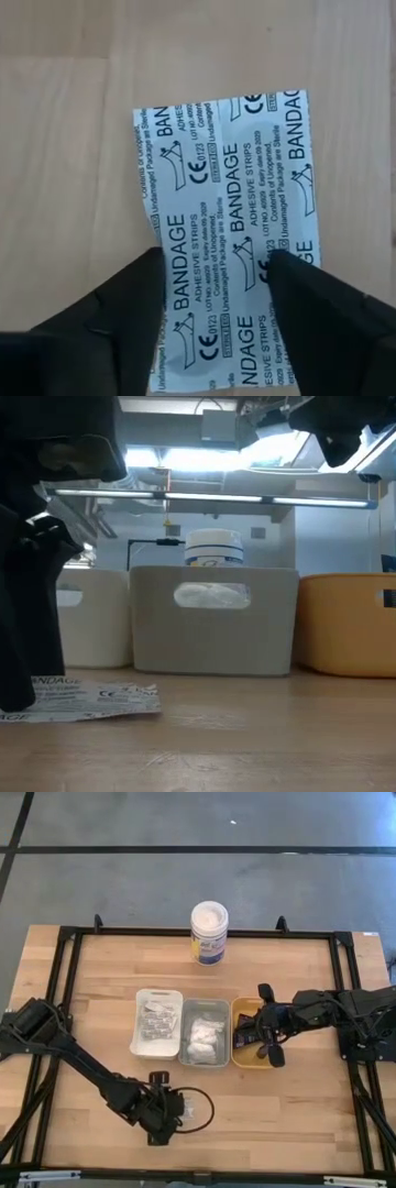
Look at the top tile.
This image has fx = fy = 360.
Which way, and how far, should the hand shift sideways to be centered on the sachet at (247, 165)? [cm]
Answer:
right: 0.7
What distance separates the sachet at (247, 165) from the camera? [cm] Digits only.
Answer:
9.8
